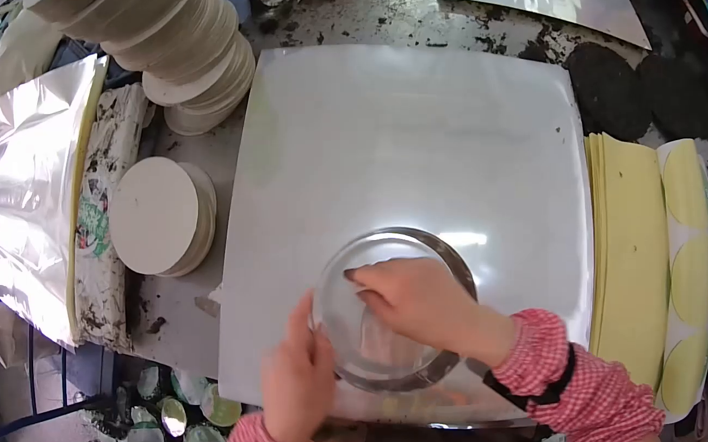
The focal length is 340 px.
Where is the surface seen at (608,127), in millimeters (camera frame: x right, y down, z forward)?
(426, -152, 425)

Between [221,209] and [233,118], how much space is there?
0.480 ft

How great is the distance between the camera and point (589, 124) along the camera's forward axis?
42.6cm

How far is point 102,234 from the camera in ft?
1.33

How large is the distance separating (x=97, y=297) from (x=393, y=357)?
0.46 metres

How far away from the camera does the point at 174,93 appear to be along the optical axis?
38.3cm

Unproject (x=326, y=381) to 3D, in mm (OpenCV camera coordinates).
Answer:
(-25, 146, 280)

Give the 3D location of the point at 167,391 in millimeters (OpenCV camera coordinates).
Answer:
(-705, 657, 1012)

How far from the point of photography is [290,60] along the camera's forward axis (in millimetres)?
511

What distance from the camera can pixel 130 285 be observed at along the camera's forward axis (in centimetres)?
44.8

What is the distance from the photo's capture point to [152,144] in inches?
19.27

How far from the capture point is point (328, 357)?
297 mm

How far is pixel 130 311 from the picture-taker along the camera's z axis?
44.3 centimetres

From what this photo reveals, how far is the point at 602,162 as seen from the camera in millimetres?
401
